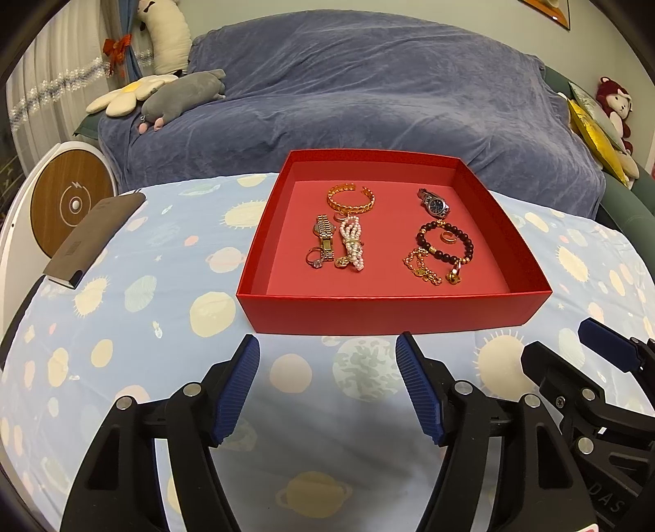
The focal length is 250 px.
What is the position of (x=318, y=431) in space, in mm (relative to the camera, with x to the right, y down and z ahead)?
(-7, 100, 140)

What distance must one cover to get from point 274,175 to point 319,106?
50.4cm

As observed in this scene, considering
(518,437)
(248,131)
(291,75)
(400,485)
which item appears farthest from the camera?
(291,75)

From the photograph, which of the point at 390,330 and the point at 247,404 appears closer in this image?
the point at 247,404

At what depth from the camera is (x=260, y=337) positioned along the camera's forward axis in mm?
187

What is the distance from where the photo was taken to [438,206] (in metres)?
0.28

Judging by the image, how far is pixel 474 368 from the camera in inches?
6.37

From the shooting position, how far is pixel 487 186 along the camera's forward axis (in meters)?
0.68

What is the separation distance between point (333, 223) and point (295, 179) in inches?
4.33

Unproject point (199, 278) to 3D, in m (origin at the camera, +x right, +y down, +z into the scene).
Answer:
(-0.128, 0.004, 0.227)

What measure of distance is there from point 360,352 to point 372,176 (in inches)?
9.85

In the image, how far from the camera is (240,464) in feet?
0.40

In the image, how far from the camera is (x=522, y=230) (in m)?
0.27

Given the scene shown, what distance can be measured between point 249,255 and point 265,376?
0.287ft

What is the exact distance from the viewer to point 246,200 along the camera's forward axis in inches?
12.44

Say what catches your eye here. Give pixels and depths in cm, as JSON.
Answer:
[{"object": "red box", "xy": [393, 313], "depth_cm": 16.0}, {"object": "tablecloth", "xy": [135, 311], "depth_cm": 20.0}, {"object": "jewelry", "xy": [352, 242], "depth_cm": 23.9}]

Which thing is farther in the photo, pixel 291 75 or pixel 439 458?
pixel 291 75

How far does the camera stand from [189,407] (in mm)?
60
